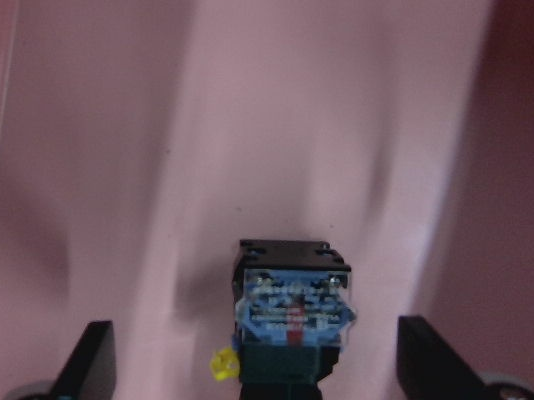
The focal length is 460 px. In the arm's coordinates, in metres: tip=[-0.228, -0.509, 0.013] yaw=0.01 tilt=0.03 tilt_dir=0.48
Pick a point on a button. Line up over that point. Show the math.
Button: pixel (295, 321)
Going straight down, the gripper lands at: (252, 328)
Offset right in the picture ~ 0.012 m
Offset up in the picture ~ 0.010 m
Picture right, in the arm's axes = (cos(yaw), sin(yaw)) = (cos(0.01), sin(0.01)) = (1.000, 0.010)
Picture up, in the arm's axes = (-sin(yaw), cos(yaw)) = (-0.010, 1.000)
Move = offset right * picture right + offset up * picture up = 0.012 * (1.000, 0.010) + 0.010 * (-0.010, 1.000) = (0.012, 0.010) m
Target = tip + move = (-0.228, -0.509) + (0.012, 0.010) = (-0.216, -0.499) m
Distance to move = sqrt(0.012**2 + 0.010**2) = 0.016 m
Already lined up (within 0.02 m)? 0.016 < 0.02, so yes
